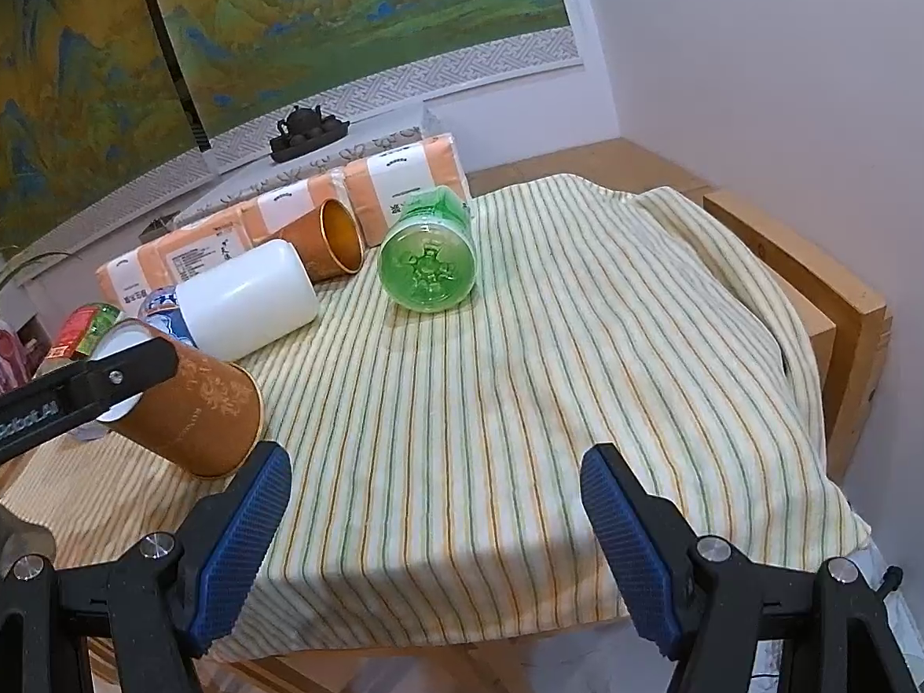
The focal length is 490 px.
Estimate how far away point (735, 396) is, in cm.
18.2
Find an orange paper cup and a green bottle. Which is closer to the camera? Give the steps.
Orange paper cup: pixel (324, 234), depth ≈ 40.0 cm
Green bottle: pixel (424, 252), depth ≈ 31.3 cm
Depths: 31.3 < 40.0
Closer: green bottle
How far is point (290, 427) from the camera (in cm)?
27.1
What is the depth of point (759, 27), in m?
0.663
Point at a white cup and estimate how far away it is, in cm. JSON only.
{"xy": [258, 295], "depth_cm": 33.5}
